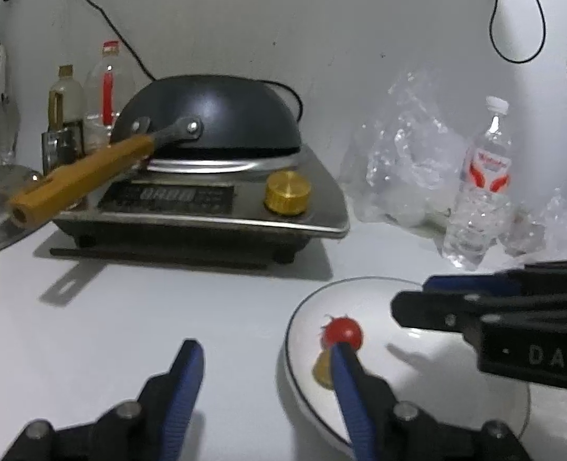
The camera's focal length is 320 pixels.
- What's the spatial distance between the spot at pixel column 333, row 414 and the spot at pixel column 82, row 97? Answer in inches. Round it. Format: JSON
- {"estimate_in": 28}
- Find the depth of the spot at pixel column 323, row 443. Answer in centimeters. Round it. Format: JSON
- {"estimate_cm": 15}
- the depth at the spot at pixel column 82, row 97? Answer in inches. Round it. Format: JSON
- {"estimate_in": 21}
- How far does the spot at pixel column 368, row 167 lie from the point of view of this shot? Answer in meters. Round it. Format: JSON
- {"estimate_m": 0.45}
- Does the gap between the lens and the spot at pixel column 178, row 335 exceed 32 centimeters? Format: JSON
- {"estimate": false}
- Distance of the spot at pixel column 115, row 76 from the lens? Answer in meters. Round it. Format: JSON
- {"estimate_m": 0.50}
